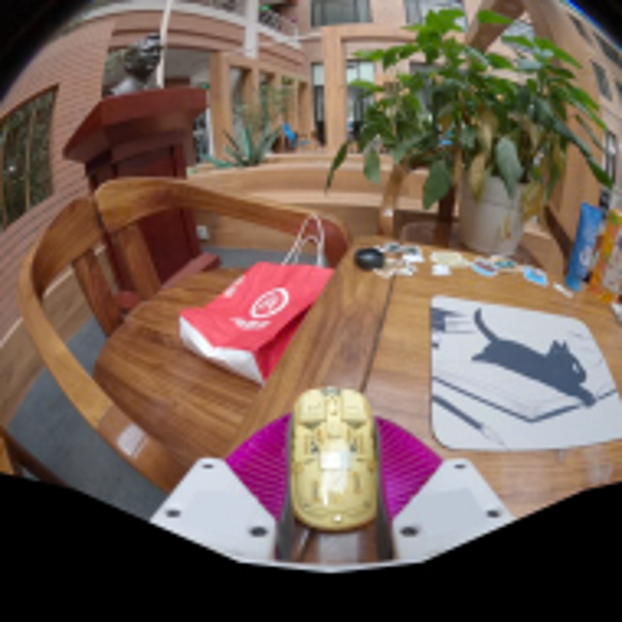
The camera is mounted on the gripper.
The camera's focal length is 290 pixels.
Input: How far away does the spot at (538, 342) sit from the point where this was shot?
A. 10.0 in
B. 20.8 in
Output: A
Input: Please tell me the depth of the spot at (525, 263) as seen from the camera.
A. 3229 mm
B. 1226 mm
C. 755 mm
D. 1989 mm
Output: C
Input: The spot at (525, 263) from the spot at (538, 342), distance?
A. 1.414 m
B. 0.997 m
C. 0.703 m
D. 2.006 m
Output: C
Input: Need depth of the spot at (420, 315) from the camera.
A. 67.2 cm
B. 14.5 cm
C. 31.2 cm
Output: C
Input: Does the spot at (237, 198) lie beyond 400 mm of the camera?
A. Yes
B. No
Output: A
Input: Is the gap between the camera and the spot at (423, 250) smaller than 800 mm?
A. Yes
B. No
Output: A
